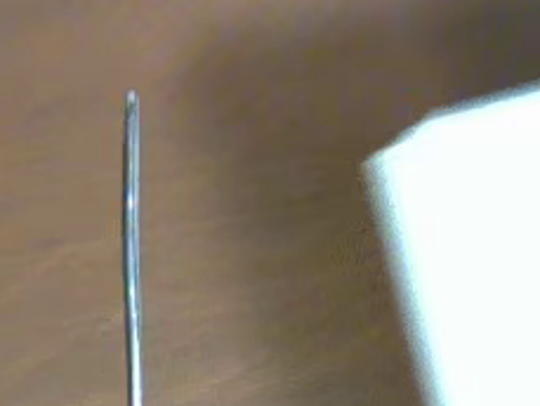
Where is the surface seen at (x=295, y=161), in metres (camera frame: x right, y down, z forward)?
(0.006, -0.010, 0.202)

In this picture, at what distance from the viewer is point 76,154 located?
0.195 m

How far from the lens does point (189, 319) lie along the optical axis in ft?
0.648

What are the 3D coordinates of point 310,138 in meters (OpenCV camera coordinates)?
(0.009, -0.016, 0.203)

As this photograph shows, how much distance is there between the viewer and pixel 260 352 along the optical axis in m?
0.199

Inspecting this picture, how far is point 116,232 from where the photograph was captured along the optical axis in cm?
19.6

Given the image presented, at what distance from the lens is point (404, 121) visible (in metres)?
0.206

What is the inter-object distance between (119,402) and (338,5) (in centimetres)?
11.7

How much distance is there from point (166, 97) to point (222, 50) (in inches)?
0.74

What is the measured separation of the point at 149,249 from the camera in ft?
0.645

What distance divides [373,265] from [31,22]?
0.356 ft

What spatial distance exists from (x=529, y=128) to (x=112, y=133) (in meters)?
0.098

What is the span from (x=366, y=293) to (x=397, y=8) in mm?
73

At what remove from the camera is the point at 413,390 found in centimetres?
20.4

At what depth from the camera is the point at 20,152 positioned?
0.634ft

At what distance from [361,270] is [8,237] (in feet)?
0.302

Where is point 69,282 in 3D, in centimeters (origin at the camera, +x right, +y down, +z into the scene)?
(-5.2, 2.1, 19.4)

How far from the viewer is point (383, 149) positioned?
0.671ft
